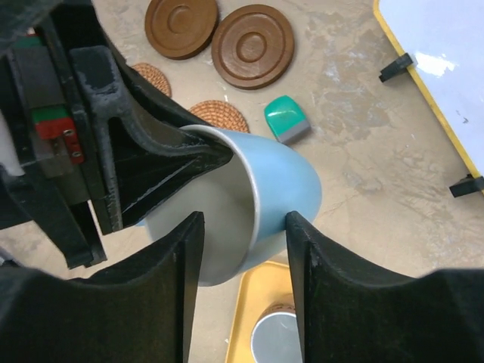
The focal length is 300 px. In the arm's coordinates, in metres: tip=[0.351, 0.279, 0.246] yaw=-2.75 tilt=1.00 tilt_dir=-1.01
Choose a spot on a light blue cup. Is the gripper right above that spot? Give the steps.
Light blue cup: pixel (246, 197)
Where the gripper would land: (294, 213)
Offset right in the image ≈ -0.015 m
Offset up in the image ≈ 0.013 m
Image right, in the arm's axes = (cos(yaw), sin(yaw)) = (cos(-2.75), sin(-2.75)) = (-0.924, -0.382)
Image up, in the arm's axes = (-sin(yaw), cos(yaw)) = (0.382, -0.924)
Move = offset right * image right + offset up * image up = -0.015 * (-0.924, -0.382) + 0.013 * (0.382, -0.924) = (0.019, -0.006) m
Goal = tip + move = (0.351, 0.279) + (0.019, -0.006) = (0.370, 0.273) m
Distance to move = sqrt(0.019^2 + (-0.006)^2) = 0.01992 m
Lined up (within 0.02 m)? 0.01992 < 0.02, so yes
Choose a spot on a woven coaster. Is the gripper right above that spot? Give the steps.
Woven coaster: pixel (219, 113)
Where the gripper would land: (294, 213)
Offset right in the image ≈ -0.094 m
Offset up in the image ≈ 0.132 m
Image right, in the arm's axes = (cos(yaw), sin(yaw)) = (cos(-2.75), sin(-2.75)) = (-0.924, -0.382)
Image up, in the arm's axes = (-sin(yaw), cos(yaw)) = (0.382, -0.924)
Move = offset right * image right + offset up * image up = -0.094 * (-0.924, -0.382) + 0.132 * (0.382, -0.924) = (0.137, -0.086) m
Goal = tip + move = (0.351, 0.279) + (0.137, -0.086) = (0.488, 0.193) m
Distance to move = sqrt(0.137^2 + (-0.086)^2) = 0.162 m
Lined up (within 0.02 m)? 0.162 >= 0.02, so no
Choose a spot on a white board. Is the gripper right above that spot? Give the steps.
White board: pixel (441, 32)
Where the gripper would land: (294, 213)
Offset right in the image ≈ 0.157 m
Offset up in the image ≈ 0.179 m
Image right, in the arm's axes = (cos(yaw), sin(yaw)) = (cos(-2.75), sin(-2.75)) = (-0.924, -0.382)
Image up, in the arm's axes = (-sin(yaw), cos(yaw)) = (0.382, -0.924)
Move = offset right * image right + offset up * image up = 0.157 * (-0.924, -0.382) + 0.179 * (0.382, -0.924) = (-0.077, -0.225) m
Goal = tip + move = (0.351, 0.279) + (-0.077, -0.225) = (0.274, 0.054) m
Distance to move = sqrt((-0.077)^2 + (-0.225)^2) = 0.238 m
Lined up (within 0.02 m)? 0.238 >= 0.02, so no
